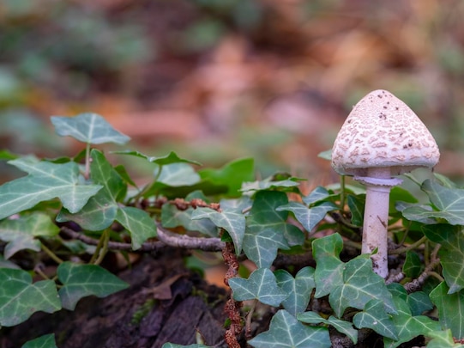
### So how far away from us is the mushroom near (x=380, y=160) in this picture? A rough figure will do.
38 cm

### Which is the closer of the two, the thin branch near (x=155, y=245) or the ivy stem near (x=250, y=320)?
the ivy stem

### Depth estimate for the mushroom stem near (x=376, y=216), please. A rough figure will do.
41 cm

### Tell me the distance between the camera and the ivy leaf near (x=158, y=159). A rough figure will do.
44 cm

### From where this photo was taken, how far away is the point at (x=56, y=168)? A rough figure will do.
44 cm

### What distance is the variegated ivy leaf near (x=346, y=277) from the camera at? A rough figure will do.
39 cm

### For the log: distance between the ivy stem near (x=250, y=320) and the mushroom near (x=380, y=160)? A rough figure will do.
11 cm

### How far away does the point at (x=95, y=285) sit from the point where this was shot? A rough figure will do.
44 cm

